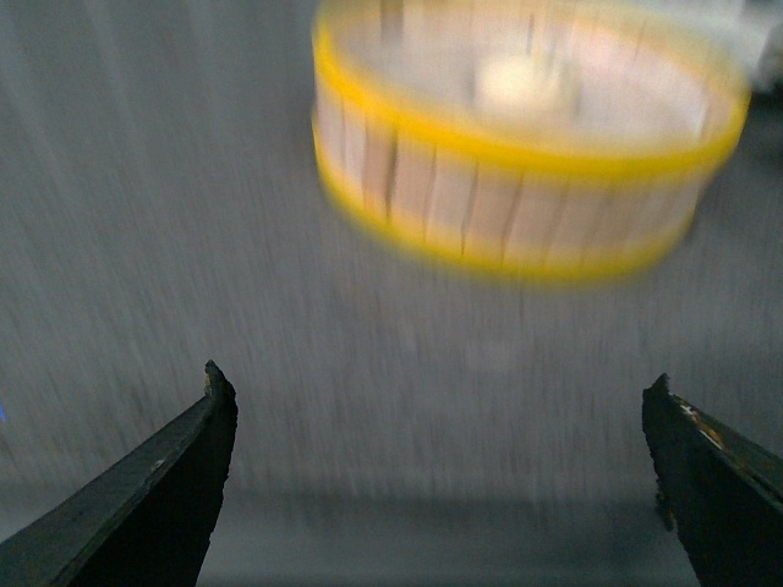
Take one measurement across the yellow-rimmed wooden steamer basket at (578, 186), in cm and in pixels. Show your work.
Real span ≈ 18.5 cm
Edges: (315, 140), (737, 140)
Span in the image = 737 - 315 = 422 px
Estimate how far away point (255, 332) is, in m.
0.17
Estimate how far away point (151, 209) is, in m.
0.20
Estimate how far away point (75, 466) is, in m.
0.14
